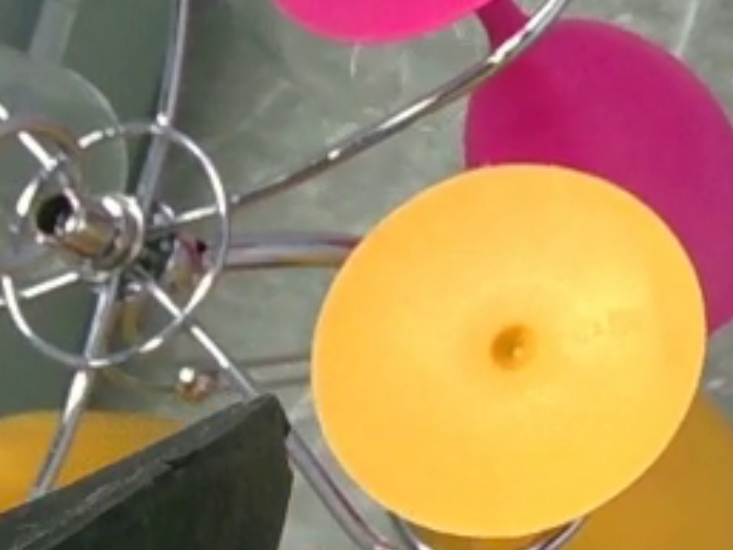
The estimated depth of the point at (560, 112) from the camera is 322 millimeters.
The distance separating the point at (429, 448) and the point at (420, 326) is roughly 26 millimeters.
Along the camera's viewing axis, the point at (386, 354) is 244 millimeters out.
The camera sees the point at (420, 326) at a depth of 245 millimeters.
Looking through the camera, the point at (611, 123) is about 324 millimeters away.
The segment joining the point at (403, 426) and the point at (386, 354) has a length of 16 millimeters.
